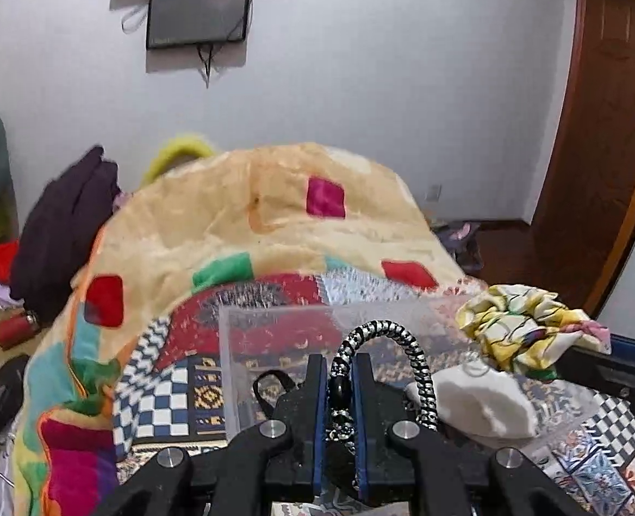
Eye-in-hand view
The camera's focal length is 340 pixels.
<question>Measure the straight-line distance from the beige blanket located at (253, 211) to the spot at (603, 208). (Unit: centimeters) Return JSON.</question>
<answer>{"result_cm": 192.4}</answer>
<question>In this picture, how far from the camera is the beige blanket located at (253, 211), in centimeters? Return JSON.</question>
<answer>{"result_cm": 63.1}</answer>
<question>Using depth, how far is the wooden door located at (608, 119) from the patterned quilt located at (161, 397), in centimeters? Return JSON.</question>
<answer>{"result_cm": 225.5}</answer>
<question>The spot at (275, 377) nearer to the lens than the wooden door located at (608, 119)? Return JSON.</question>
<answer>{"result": true}</answer>
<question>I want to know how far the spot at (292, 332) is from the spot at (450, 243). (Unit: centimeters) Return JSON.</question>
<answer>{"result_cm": 129.4}</answer>
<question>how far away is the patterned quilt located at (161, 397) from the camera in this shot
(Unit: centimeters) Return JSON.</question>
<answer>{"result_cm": 24.0}</answer>
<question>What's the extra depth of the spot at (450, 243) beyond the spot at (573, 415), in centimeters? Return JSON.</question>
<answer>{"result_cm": 123.5}</answer>
